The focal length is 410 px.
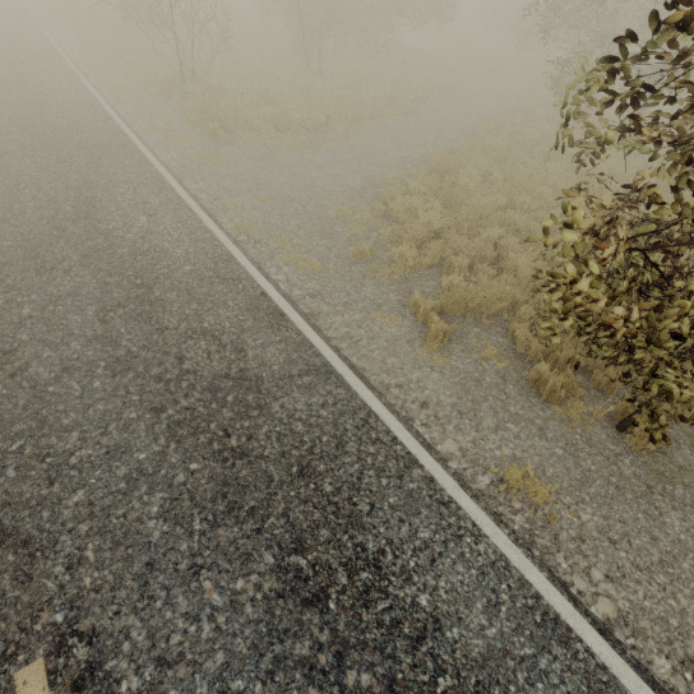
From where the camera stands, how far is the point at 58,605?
3144 millimetres

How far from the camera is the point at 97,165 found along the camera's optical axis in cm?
900

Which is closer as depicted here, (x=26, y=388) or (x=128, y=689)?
(x=128, y=689)

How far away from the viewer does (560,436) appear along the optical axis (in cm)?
515

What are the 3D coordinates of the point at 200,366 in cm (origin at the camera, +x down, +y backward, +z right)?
(24, -507, -181)

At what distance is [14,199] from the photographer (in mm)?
7457

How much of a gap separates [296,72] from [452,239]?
15.2m

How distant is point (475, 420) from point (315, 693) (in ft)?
10.8

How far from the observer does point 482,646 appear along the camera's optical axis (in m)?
3.29

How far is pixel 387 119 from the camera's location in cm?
1546

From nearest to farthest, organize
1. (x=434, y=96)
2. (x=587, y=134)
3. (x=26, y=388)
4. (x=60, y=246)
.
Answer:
1. (x=587, y=134)
2. (x=26, y=388)
3. (x=60, y=246)
4. (x=434, y=96)

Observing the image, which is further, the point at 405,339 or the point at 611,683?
the point at 405,339

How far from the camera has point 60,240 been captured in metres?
6.67

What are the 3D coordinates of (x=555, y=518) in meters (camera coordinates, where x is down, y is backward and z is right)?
(1.82, -4.36, 2.21)

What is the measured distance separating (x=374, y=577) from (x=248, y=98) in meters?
14.9

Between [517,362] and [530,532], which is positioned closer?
[530,532]

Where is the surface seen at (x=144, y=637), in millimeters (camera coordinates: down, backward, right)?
(2157, -3063, -1504)

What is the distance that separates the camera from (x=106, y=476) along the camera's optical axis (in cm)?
391

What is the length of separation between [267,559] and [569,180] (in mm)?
11832

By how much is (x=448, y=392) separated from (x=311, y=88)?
1487cm

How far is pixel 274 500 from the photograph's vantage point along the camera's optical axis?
394 centimetres

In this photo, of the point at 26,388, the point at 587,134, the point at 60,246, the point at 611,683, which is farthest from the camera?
the point at 60,246

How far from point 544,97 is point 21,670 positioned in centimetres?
2543
